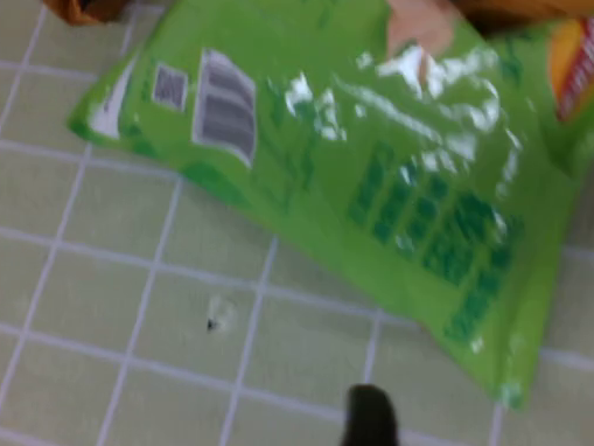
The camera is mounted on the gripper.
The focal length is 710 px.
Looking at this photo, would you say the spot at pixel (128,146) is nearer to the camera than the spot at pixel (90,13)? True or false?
True

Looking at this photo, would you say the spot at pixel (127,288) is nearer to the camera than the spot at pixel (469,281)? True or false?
False

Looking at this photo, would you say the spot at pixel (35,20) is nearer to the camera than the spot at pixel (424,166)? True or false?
False

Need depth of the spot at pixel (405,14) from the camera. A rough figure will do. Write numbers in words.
Twenty-four centimetres

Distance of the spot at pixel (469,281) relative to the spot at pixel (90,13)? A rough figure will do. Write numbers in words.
Twenty-one centimetres

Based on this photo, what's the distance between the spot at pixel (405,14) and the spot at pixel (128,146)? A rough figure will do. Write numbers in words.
Twelve centimetres

